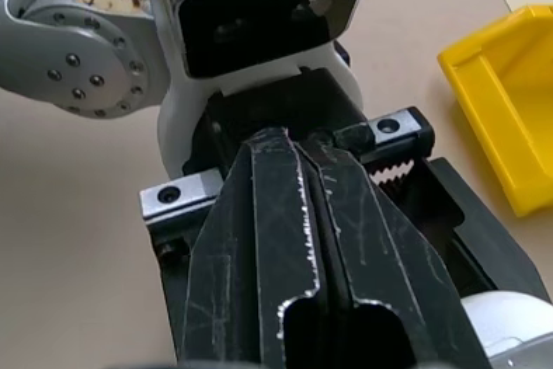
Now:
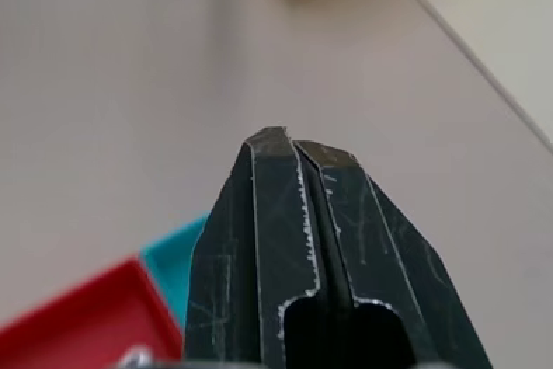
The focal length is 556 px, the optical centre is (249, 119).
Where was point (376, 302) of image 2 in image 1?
on the gripper
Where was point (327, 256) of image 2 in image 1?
on the gripper
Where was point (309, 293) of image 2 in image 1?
on the gripper
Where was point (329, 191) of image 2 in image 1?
on the gripper
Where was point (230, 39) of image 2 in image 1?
hidden
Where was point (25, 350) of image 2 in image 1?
out of view
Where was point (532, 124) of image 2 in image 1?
out of view
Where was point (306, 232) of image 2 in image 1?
on the gripper
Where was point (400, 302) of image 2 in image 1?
on the gripper
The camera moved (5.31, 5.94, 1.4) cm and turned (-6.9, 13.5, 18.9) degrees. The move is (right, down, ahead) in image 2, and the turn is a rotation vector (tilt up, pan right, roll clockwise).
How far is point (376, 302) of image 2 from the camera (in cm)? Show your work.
Same point in image 1: it moves with the camera, so can't triangulate
Depth ≈ 5.8 cm
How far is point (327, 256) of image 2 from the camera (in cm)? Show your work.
Same point in image 1: it moves with the camera, so can't triangulate
Depth ≈ 6.4 cm
